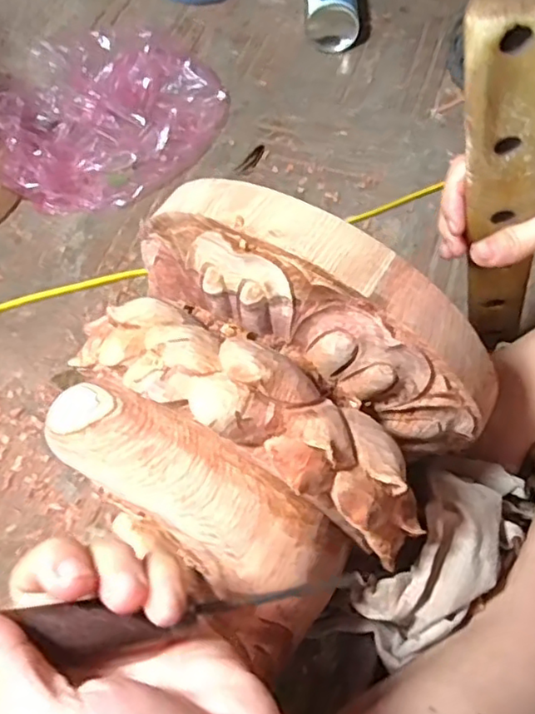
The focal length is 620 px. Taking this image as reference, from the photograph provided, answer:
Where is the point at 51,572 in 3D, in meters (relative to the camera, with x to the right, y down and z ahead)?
(-0.072, 0.071, 0.218)

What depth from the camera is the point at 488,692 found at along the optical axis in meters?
0.34

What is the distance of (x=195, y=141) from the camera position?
688 mm

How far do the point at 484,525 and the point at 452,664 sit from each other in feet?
0.28

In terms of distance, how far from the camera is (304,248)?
1.010ft

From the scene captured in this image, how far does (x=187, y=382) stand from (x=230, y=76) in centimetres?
55.8

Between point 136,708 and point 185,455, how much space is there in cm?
13.1

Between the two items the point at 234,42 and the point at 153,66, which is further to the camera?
the point at 234,42

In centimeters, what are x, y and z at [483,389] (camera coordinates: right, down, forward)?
(12.3, 1.8, 34.4)

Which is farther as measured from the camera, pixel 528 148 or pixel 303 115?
pixel 303 115

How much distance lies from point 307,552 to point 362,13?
0.68m

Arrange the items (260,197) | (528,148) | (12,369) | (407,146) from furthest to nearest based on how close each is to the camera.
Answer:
(407,146), (12,369), (260,197), (528,148)

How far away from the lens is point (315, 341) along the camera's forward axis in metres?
0.33

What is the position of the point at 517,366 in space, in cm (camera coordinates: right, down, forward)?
(17.3, 0.6, 41.7)

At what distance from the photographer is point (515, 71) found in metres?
0.24

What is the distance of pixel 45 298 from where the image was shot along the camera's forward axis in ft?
2.04

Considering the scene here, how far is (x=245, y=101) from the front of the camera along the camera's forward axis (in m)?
0.71

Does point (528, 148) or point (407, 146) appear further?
point (407, 146)

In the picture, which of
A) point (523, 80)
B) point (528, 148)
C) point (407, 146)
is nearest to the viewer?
point (523, 80)

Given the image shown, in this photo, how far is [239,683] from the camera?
0.22 m

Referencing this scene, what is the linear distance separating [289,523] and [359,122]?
51.6 centimetres

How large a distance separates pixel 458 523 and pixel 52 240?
0.50 m

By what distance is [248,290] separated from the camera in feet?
1.08
